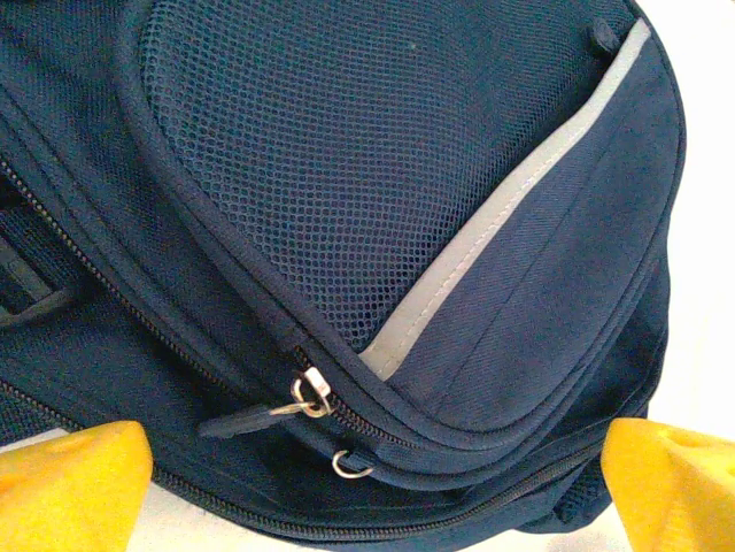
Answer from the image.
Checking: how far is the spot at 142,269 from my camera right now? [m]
0.109 m.
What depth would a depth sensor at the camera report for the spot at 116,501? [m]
0.084 m.
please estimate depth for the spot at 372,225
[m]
Maybe 0.117 m.
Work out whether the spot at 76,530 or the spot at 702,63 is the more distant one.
The farther one is the spot at 702,63.
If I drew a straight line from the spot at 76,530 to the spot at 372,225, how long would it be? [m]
Around 0.085 m, point to point.
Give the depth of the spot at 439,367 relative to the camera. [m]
Maybe 0.121 m.
